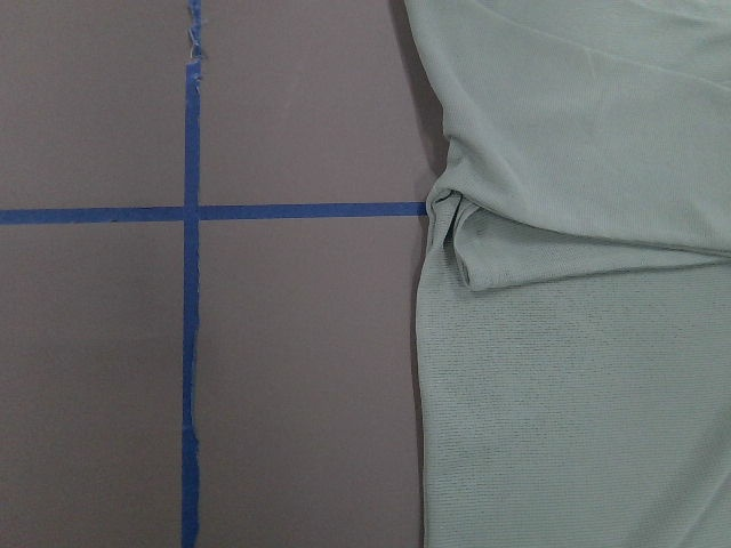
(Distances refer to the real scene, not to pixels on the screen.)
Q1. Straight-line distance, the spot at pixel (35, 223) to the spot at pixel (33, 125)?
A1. Roughly 7.0 cm.

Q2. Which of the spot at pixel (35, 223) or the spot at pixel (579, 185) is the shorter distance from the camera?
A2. Closer: the spot at pixel (35, 223)

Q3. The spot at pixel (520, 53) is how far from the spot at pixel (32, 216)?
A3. 36.9 cm or so.

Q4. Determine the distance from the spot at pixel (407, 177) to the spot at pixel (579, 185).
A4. About 12.8 cm.

